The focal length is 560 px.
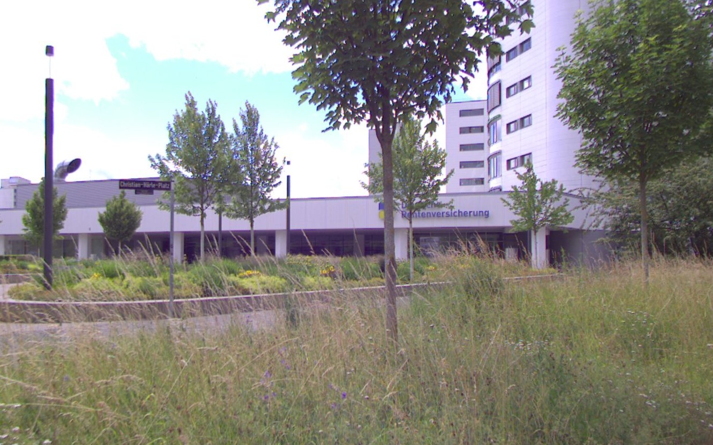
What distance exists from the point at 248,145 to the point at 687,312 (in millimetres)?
17434

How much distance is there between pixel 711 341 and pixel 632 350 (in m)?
0.76

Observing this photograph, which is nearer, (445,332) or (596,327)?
(445,332)

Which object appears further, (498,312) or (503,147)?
(503,147)

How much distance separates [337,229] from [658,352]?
42.1 m

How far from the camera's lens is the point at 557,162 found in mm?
48588

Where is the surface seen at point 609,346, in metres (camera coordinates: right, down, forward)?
(2.74, 1.32, 6.55)

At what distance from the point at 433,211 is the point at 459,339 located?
3614 centimetres

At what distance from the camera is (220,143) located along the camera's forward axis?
64.0 ft

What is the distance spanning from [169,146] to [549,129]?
36951 mm

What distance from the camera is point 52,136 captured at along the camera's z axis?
12892mm

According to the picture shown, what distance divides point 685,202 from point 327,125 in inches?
659

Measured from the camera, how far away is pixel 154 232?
5081cm

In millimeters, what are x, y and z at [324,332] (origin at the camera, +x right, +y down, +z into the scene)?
(-400, 1307, 6901)

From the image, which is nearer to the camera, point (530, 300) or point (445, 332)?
point (445, 332)

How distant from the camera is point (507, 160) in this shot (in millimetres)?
55112

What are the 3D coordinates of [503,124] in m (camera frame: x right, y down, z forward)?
(13.51, -8.78, 55.68)

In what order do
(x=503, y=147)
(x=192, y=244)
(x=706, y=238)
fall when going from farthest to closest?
(x=192, y=244)
(x=503, y=147)
(x=706, y=238)

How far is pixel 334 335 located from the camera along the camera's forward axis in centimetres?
698

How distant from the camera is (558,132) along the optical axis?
48.7 meters

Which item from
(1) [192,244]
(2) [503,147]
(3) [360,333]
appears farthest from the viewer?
(1) [192,244]

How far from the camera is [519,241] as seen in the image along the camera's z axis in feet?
167

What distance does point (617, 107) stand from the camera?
40.2 feet
